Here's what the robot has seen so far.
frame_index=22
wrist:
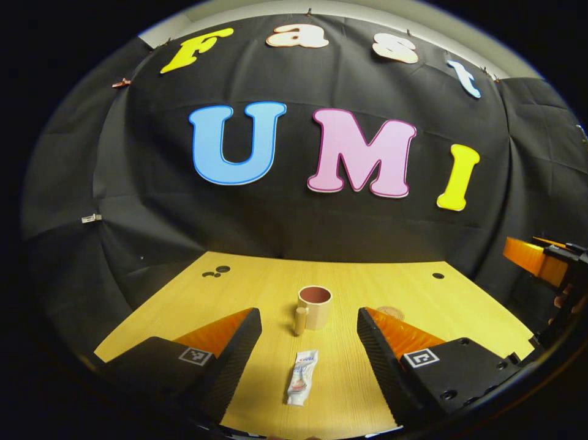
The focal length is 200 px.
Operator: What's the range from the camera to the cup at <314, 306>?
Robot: Maybe 0.380 m.
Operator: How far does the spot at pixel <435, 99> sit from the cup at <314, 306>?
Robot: About 0.878 m, straight-line.
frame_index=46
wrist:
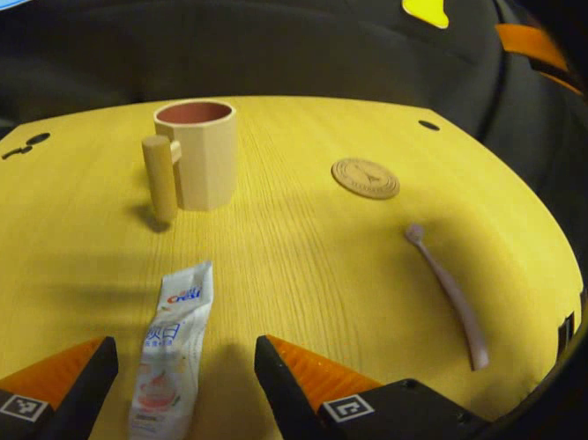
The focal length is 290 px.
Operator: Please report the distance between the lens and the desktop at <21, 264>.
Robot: 0.169 m.
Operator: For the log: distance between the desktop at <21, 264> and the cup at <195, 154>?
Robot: It's about 0.213 m.
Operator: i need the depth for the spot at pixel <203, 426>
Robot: Somewhere near 0.130 m.
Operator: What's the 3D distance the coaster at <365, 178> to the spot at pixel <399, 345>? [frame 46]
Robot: Roughly 0.236 m in a straight line.
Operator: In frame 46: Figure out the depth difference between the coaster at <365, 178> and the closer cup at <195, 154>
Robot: That's about 0.133 m.
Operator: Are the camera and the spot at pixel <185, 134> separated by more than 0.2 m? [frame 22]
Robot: yes
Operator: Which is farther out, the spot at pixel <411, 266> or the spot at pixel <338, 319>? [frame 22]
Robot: My answer is the spot at pixel <411, 266>.
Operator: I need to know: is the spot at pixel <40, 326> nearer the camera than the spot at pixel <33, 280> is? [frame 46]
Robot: yes
